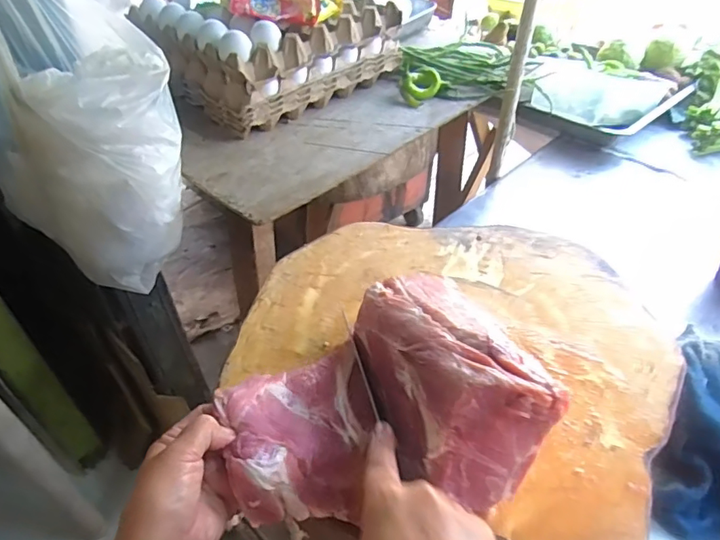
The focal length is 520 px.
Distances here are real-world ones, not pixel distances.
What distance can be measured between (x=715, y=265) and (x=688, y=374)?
10.13 inches

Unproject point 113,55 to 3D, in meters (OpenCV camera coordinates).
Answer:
(-0.270, -0.235, 0.559)

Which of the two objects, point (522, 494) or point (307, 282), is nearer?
point (522, 494)

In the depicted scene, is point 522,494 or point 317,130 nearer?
point 522,494

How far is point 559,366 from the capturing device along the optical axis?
0.497m

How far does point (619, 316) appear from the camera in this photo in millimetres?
545

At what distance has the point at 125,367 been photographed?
0.984 metres

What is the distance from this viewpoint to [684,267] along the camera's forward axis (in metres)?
0.689

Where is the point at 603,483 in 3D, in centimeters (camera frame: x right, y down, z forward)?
(19.0, 16.8, 41.6)

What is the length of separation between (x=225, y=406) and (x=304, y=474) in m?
0.078

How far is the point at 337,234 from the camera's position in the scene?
0.630 m

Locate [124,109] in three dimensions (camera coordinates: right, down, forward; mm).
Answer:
(-239, -162, 516)

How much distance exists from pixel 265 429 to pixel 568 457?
24.6 centimetres

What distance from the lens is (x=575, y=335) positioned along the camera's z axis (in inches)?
20.79

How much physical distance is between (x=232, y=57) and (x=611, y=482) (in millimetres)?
586

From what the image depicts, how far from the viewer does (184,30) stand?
0.678m

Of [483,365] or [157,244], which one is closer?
[483,365]

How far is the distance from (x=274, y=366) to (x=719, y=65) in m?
1.066

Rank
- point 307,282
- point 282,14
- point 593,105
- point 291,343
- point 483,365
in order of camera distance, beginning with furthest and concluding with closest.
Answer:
point 593,105 → point 282,14 → point 307,282 → point 291,343 → point 483,365

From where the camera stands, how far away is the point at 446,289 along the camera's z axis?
46.1cm

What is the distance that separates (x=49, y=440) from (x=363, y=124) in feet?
3.311

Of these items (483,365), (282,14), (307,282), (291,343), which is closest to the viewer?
(483,365)

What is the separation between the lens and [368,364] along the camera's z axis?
0.439 metres
